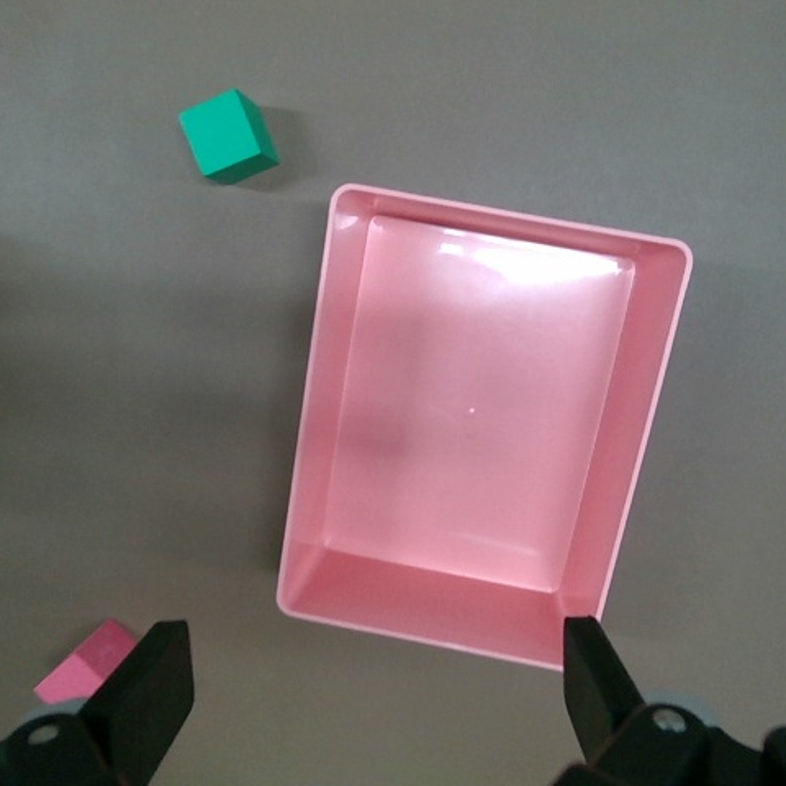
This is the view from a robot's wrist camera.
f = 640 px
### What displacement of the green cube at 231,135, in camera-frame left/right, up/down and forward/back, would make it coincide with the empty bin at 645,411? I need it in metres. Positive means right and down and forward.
(+0.295, +0.204, -0.032)

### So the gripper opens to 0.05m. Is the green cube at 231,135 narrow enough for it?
No.

